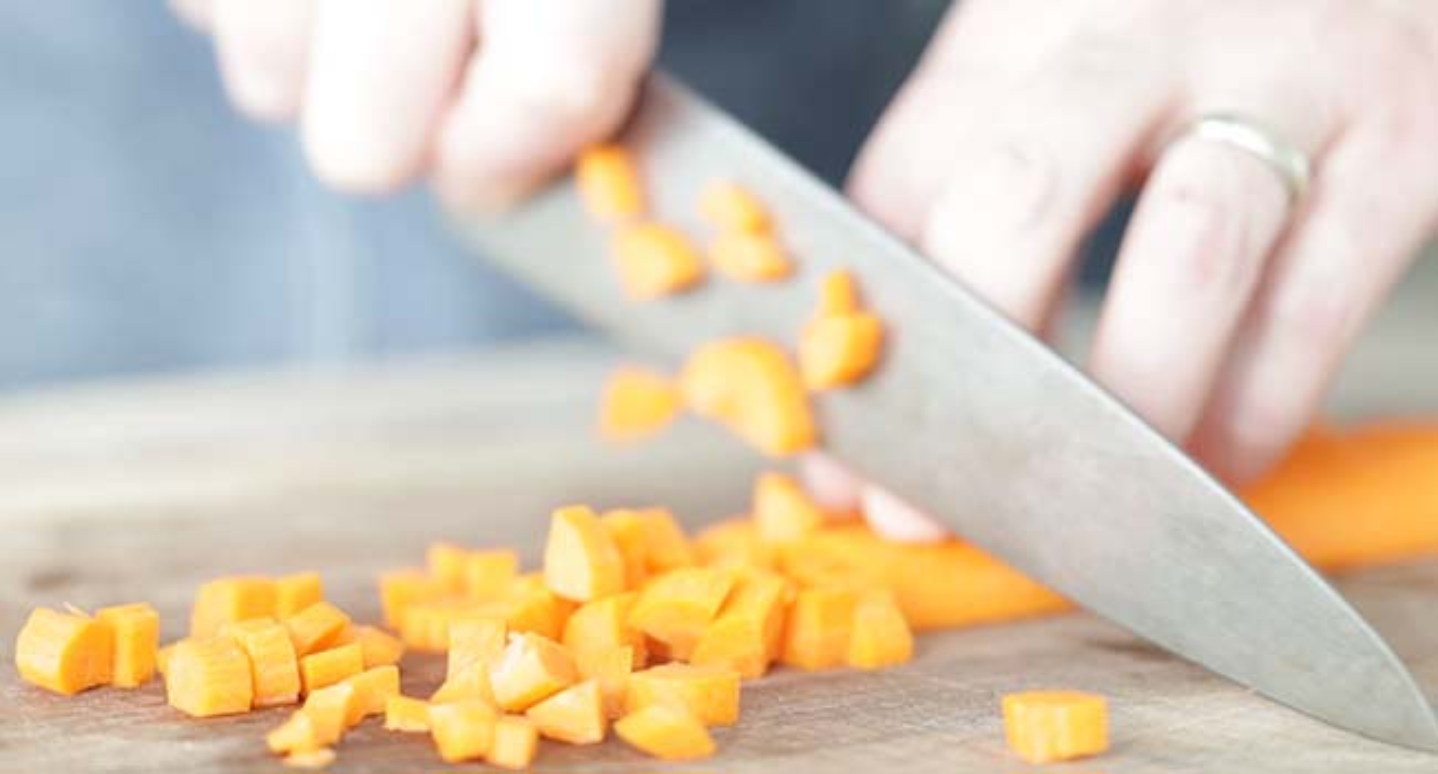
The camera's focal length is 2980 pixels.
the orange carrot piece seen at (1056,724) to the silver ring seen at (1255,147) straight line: 12.3 cm
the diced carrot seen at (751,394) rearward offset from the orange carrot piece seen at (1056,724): 9.8 cm
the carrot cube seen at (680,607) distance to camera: 47.3 cm
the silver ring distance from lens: 51.0 cm
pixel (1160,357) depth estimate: 49.4 cm
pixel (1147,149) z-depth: 51.8 cm
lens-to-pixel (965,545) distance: 52.0 cm
